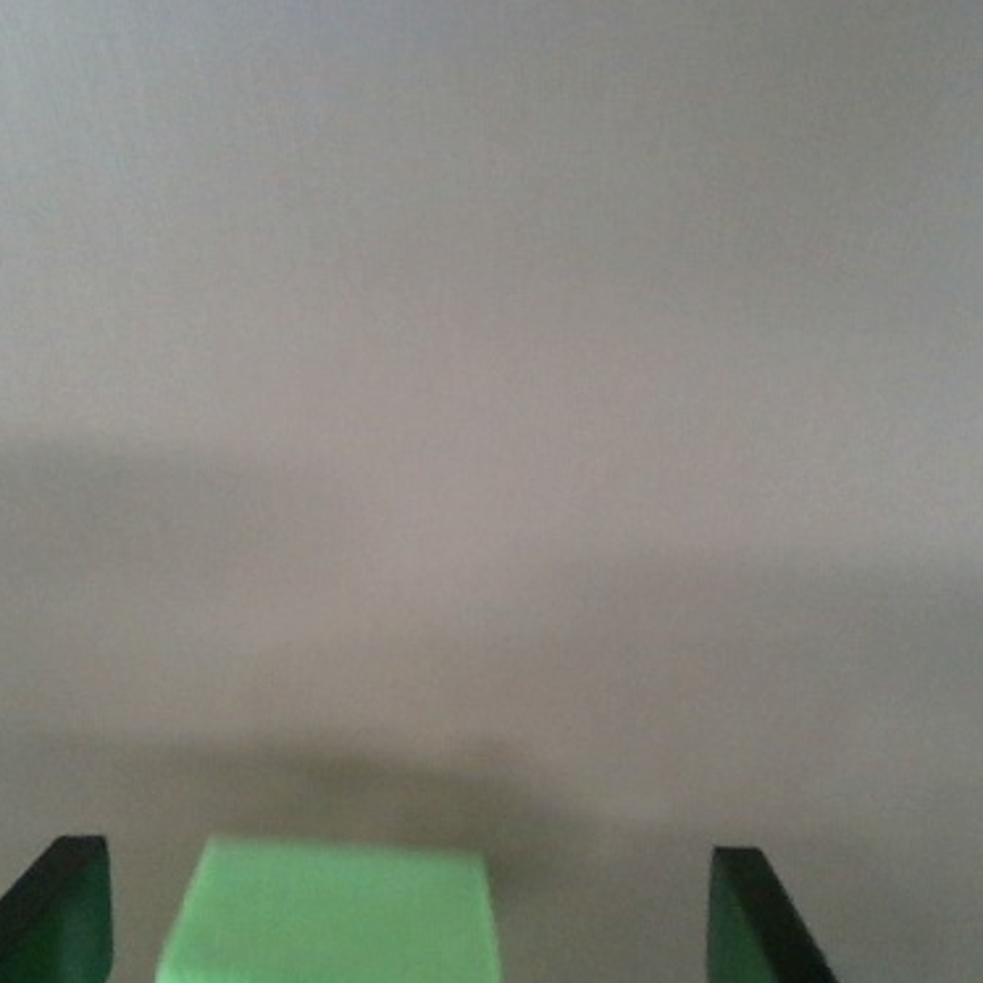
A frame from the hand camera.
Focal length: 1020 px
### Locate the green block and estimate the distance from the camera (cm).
329,976, 15 centimeters

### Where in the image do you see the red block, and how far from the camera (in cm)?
I don't see the red block anywhere in the frame.

